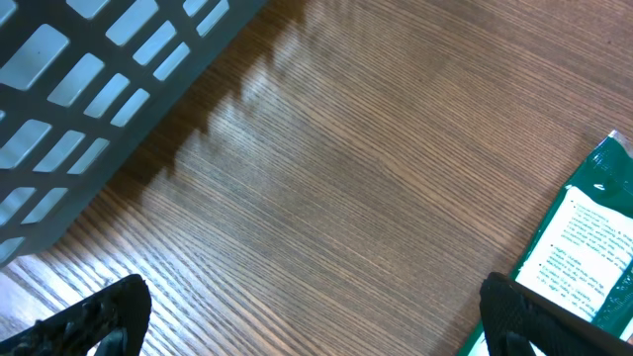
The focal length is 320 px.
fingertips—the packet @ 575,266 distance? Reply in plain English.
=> The separation between the fingertips and the packet @ 575,266 measures 7.8 inches.
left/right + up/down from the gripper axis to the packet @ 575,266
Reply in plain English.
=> In the gripper's own frame, pointing the fingers straight at the packet @ 575,266 calls for a shift of 6.5 inches right and 2.6 inches down.
